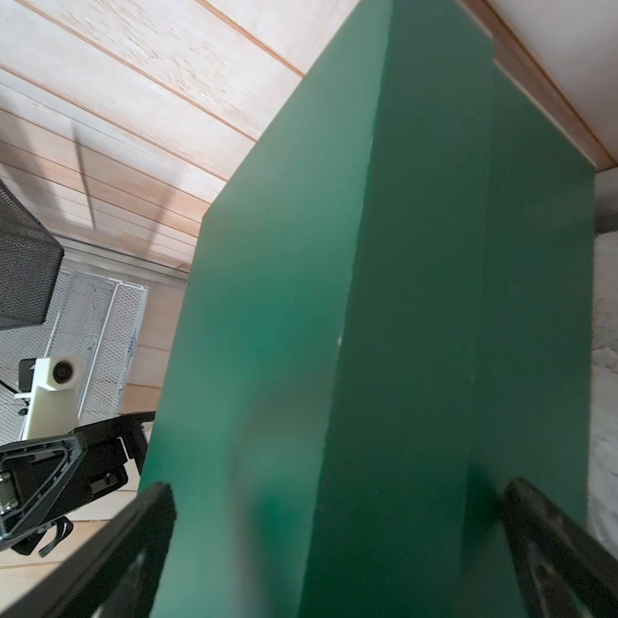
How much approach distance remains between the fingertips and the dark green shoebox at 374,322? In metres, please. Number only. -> 0.006
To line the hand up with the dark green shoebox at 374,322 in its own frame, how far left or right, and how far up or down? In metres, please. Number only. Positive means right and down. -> (0.006, -0.050)
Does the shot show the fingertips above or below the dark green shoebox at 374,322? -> Below.
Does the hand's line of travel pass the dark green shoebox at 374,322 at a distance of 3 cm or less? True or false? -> False.
